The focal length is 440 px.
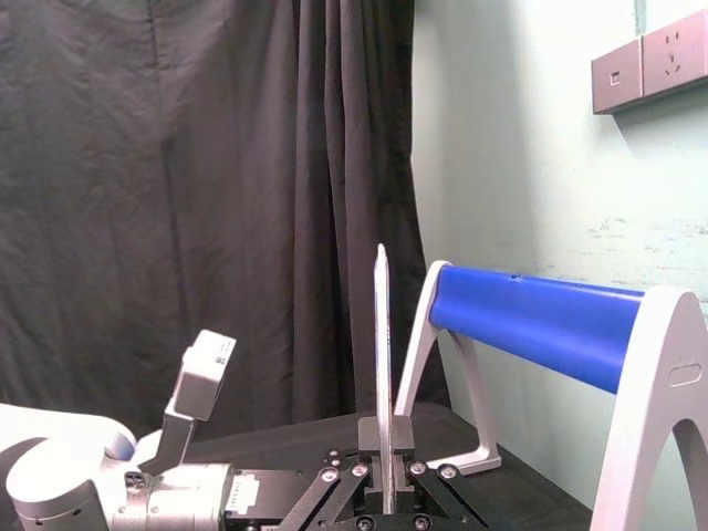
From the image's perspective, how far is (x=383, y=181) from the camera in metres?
0.986

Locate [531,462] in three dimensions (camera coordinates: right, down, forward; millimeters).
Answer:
(389, 428, 972)

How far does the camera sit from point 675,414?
0.857 feet

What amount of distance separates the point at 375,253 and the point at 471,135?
413mm

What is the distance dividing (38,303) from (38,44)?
69.0 centimetres

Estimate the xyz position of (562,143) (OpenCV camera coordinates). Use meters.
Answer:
(0.377, -0.239, 0.800)

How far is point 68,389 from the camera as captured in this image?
1210 mm

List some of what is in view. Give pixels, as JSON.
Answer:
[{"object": "thermometer", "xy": [382, 333]}]

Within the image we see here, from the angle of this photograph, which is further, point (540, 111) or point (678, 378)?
point (540, 111)

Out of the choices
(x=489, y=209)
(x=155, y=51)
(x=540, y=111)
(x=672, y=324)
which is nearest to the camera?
(x=672, y=324)

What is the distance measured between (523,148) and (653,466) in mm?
760

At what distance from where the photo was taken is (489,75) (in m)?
0.979

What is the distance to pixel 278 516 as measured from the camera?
31.5cm

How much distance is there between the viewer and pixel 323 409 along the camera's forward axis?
106.4 centimetres

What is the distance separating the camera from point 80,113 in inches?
45.42

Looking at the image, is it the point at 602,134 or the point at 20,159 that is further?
the point at 20,159

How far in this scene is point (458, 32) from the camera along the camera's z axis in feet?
3.524

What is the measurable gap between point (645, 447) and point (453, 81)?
1.053m
